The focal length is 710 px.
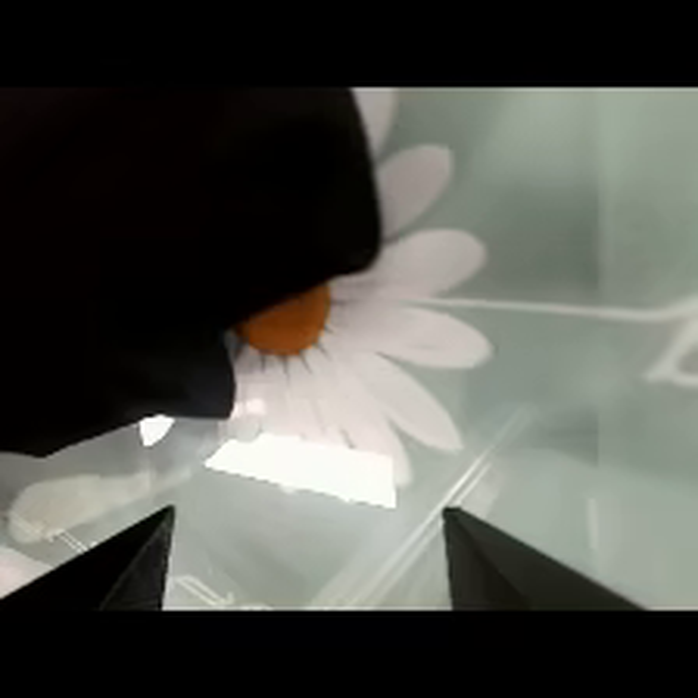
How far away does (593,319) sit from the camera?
0.15 meters

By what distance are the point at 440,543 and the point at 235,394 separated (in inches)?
3.05

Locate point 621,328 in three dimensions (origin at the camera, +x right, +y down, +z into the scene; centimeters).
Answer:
(6.8, -1.3, 15.2)

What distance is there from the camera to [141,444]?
267mm

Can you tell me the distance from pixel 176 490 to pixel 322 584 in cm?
6.6

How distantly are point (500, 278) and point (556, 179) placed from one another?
2.5 cm

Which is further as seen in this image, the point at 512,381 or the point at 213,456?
the point at 213,456

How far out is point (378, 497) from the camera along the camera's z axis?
0.21 m

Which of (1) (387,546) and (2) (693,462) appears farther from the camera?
(1) (387,546)

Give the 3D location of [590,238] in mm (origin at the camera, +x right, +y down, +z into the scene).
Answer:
(60, -31, 148)

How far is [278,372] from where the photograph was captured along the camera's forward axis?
0.21m

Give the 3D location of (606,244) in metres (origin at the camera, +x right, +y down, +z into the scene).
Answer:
(0.062, -0.029, 0.147)

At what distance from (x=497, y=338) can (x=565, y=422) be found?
0.083 ft

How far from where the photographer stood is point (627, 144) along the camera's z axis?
0.14 metres

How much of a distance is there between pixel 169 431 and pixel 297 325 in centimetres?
7.8

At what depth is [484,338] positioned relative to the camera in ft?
0.56

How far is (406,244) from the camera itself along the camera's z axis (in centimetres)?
17.3

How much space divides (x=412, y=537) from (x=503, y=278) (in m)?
0.08

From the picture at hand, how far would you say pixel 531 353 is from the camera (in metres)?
0.17

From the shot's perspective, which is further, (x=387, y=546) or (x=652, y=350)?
(x=387, y=546)

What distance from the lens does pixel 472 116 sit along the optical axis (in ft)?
0.50
